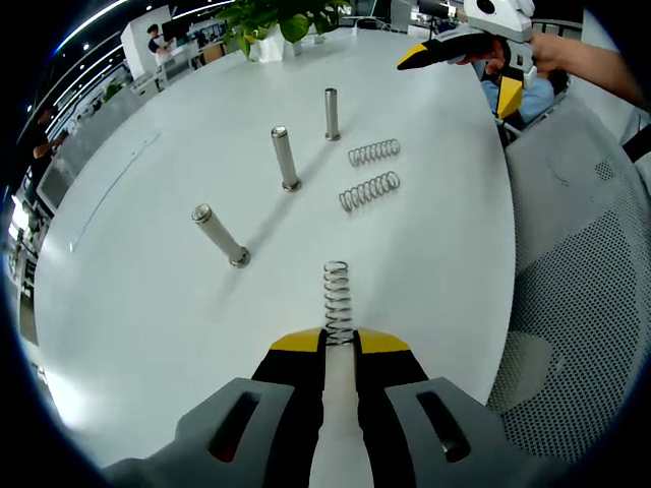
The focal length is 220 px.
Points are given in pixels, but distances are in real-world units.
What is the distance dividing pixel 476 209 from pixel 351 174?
122mm

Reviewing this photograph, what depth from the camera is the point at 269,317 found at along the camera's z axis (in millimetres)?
128

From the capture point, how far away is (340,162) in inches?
7.72

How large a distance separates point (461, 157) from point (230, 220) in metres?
0.25

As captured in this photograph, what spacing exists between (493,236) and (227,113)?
15.46 inches

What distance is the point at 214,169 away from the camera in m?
0.20

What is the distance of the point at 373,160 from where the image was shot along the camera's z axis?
197 millimetres

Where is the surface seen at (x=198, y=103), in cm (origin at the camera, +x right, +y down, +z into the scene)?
(-29.6, -29.2, 33.1)

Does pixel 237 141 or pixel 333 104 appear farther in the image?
pixel 237 141

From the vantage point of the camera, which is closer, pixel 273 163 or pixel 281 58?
pixel 273 163

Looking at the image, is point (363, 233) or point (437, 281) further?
point (363, 233)

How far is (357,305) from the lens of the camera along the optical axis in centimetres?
13.1

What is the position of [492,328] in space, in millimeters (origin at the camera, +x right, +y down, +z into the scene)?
(115, 67, 114)

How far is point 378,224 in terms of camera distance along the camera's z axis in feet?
0.53

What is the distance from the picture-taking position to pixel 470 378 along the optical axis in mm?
99

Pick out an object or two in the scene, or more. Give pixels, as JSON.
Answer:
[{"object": "mesh chair", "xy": [580, 306]}]

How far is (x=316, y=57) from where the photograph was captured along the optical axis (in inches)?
17.43

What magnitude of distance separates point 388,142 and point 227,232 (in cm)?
18.1
